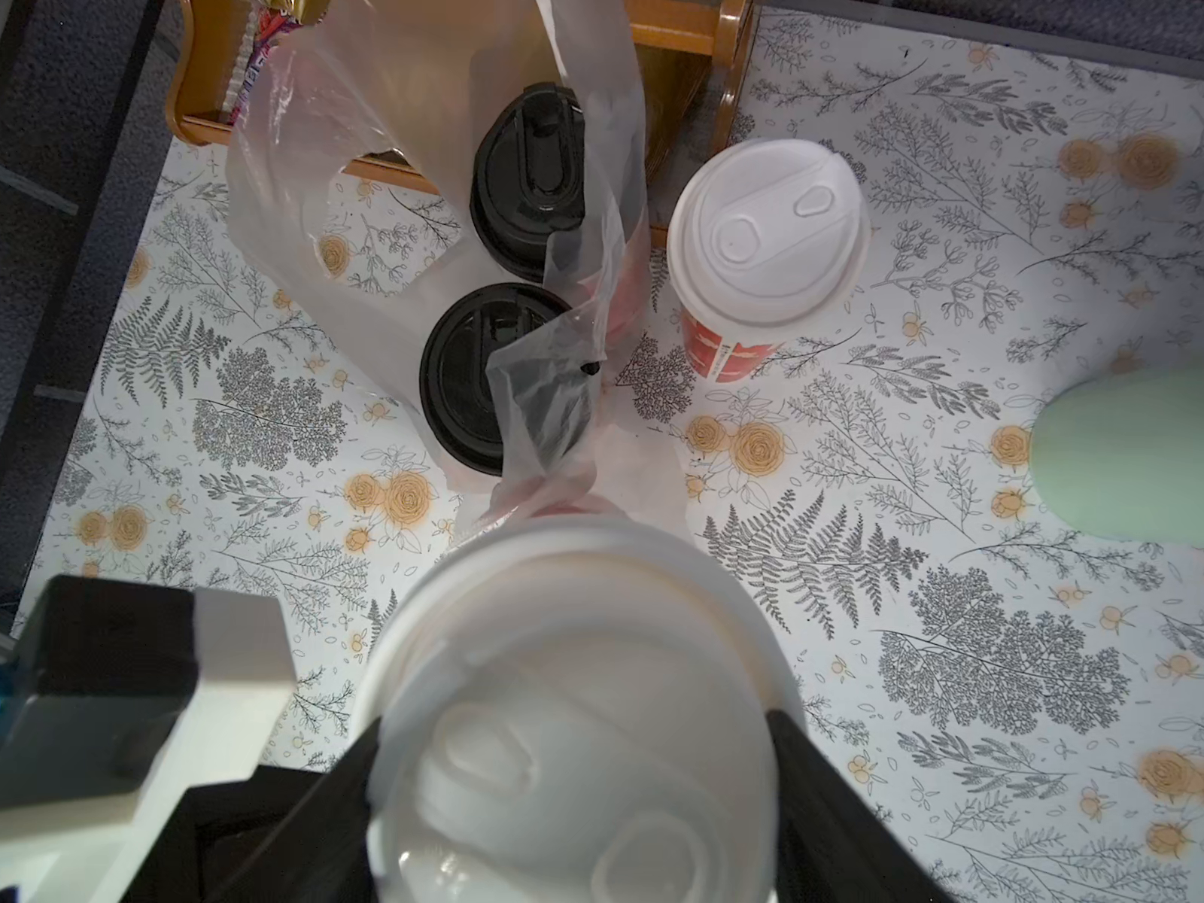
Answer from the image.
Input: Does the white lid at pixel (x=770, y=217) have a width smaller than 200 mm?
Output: yep
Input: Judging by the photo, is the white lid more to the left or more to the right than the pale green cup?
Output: left
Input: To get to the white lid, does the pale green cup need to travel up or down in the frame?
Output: up
